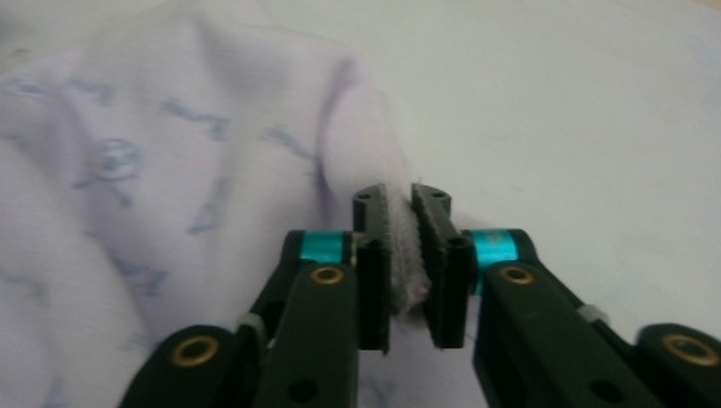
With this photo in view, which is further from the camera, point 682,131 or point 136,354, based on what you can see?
point 682,131

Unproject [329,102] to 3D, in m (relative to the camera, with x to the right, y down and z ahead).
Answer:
(-0.010, -0.033, 0.122)

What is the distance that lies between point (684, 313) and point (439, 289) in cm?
10.5

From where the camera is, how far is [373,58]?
0.183m

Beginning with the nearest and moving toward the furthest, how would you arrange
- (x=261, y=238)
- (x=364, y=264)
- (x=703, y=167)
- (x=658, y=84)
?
(x=364, y=264)
(x=261, y=238)
(x=703, y=167)
(x=658, y=84)

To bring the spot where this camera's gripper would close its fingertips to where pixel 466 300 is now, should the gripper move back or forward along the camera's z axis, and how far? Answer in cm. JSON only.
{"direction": "back", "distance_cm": 3.6}

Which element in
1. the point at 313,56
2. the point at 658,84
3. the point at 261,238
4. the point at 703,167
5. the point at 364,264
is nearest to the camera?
the point at 364,264

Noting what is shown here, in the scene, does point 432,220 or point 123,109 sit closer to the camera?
point 432,220

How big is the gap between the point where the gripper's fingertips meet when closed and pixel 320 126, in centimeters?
3.8

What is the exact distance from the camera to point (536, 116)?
163 millimetres

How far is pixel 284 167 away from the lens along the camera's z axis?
0.114 metres

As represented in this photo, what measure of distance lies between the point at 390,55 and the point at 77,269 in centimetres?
15.5

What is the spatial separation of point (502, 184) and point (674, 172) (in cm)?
7.0

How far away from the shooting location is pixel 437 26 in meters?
0.192

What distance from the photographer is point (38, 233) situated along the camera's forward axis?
108 millimetres

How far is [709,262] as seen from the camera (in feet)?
0.429

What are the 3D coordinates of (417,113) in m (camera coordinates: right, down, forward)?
(0.026, -0.041, 0.166)

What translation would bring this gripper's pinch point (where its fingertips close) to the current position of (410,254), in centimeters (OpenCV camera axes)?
(0.4, 0.6, -2.2)

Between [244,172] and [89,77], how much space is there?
0.307 feet

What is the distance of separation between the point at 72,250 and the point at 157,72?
0.075 m

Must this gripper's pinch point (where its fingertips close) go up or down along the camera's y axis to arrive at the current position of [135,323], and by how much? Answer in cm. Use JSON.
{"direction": "down", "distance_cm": 2.6}

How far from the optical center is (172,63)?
0.143m

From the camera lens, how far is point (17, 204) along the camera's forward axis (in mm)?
119

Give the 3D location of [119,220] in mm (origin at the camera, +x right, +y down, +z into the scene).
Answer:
(-72, 5, 111)

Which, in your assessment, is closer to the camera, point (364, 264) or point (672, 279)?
point (364, 264)

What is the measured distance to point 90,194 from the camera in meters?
0.118

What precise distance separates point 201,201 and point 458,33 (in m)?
0.152
